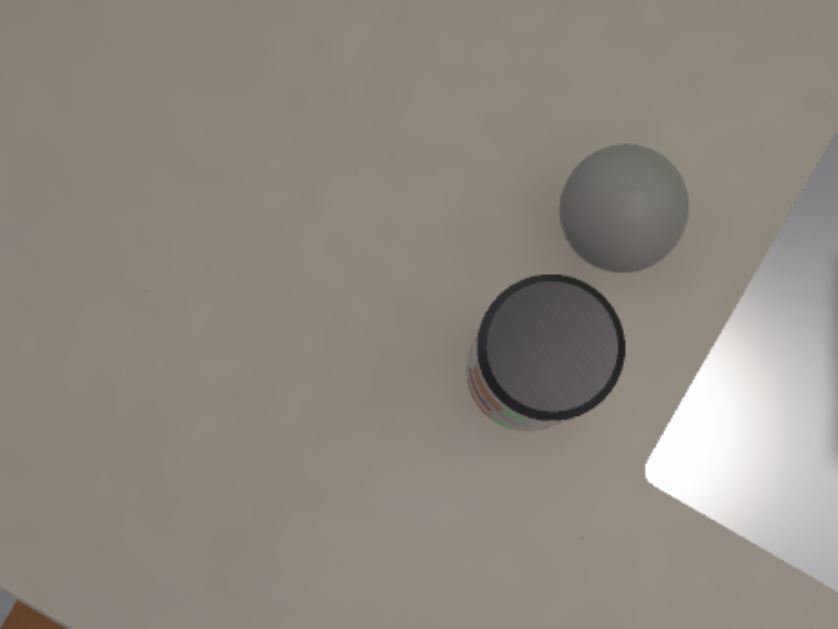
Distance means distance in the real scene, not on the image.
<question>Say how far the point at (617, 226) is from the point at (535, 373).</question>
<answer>11.0cm</answer>
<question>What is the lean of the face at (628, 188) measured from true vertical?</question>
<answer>82 degrees</answer>
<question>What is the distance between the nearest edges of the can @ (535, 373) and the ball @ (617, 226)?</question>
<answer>2.9cm</answer>
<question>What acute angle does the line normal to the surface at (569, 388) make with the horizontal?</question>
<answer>90 degrees</answer>
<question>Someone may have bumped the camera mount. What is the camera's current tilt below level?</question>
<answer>82 degrees</answer>
